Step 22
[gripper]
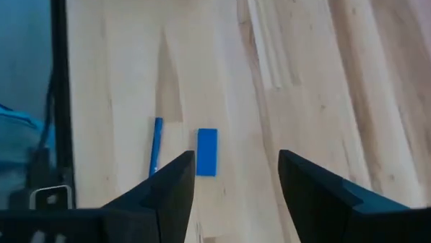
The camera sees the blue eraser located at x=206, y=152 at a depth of 25 cm.
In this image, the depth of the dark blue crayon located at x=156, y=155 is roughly 26 cm.
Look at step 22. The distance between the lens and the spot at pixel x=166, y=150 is 26 cm.
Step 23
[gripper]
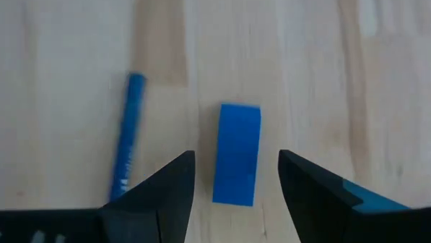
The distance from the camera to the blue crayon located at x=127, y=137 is 12 cm.
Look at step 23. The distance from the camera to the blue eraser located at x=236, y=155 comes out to 12 cm.
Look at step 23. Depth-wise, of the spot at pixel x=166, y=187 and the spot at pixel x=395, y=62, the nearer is the spot at pixel x=166, y=187.
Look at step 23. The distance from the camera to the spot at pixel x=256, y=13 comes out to 13 cm.
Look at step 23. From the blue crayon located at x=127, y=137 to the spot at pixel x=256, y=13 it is 10 cm.
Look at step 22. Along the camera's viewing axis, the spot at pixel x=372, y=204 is 6 cm out.
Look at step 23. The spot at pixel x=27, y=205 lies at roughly 12 cm from the camera.
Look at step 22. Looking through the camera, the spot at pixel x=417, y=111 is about 24 cm away.
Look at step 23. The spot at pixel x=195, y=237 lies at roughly 12 cm from the camera.
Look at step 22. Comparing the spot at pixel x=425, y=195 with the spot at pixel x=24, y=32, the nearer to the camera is the spot at pixel x=425, y=195.
